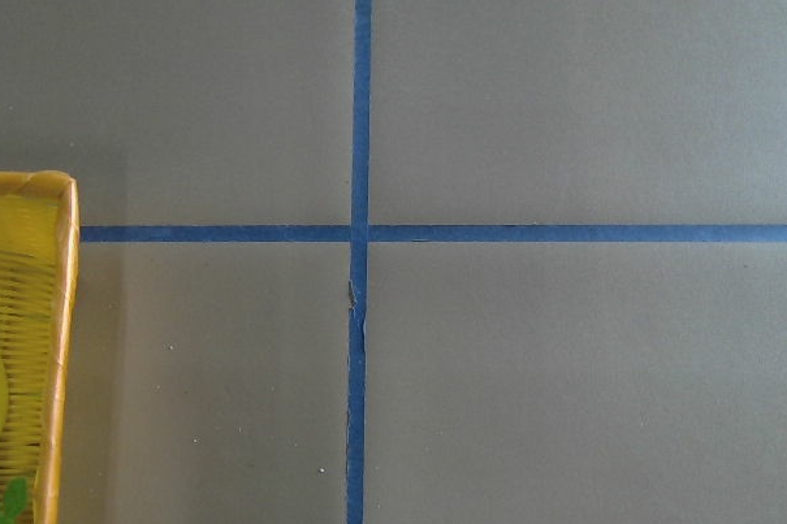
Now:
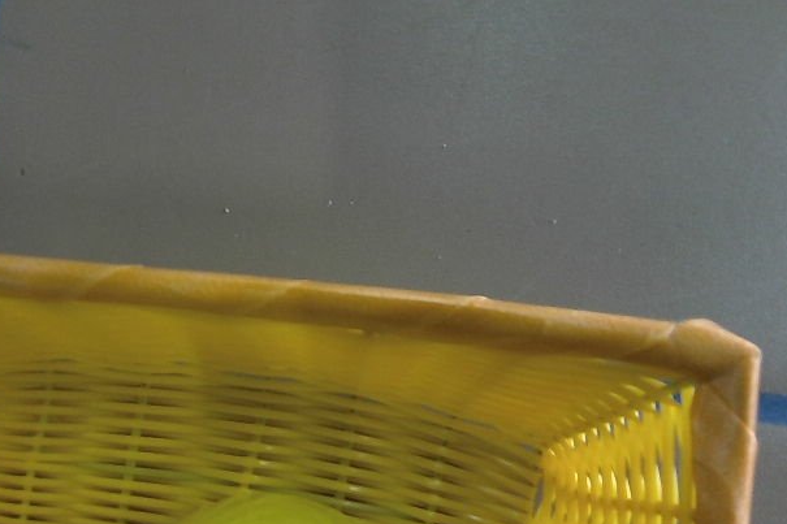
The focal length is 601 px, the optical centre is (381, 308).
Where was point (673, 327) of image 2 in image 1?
[33, 174]
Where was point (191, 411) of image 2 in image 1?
out of view
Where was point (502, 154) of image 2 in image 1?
[46, 110]
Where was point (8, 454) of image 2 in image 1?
out of view
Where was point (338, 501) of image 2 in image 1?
out of view
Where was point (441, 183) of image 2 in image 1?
[14, 130]
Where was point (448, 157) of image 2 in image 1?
[17, 115]
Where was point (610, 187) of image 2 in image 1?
[104, 123]
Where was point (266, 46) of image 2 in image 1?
out of view
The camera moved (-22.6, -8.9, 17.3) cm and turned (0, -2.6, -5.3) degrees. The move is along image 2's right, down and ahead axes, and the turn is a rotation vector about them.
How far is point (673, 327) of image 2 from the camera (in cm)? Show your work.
Same point in image 1: (33, 174)
Lens distortion: small
Corrected for the turn = (33, 174) rotated by (0, 2.6, 5.3) degrees = (82, 148)
Shift in x = 82 - 673 = -591 px
Pixels from centre = 82 - 381 = -299 px
Depth = (focal length · move right - pixels from centre · move ahead) / shift = (601 · (-22.6) - (-299) · 17.3) / (-591) = (-13582.6 - (-5172.7)) / (-591) = -8409.9 / (-591) = 14.2 cm
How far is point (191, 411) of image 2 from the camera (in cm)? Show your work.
Same point in image 1: out of view, so can't triangulate
Depth by eye ≈ 20.9 cm
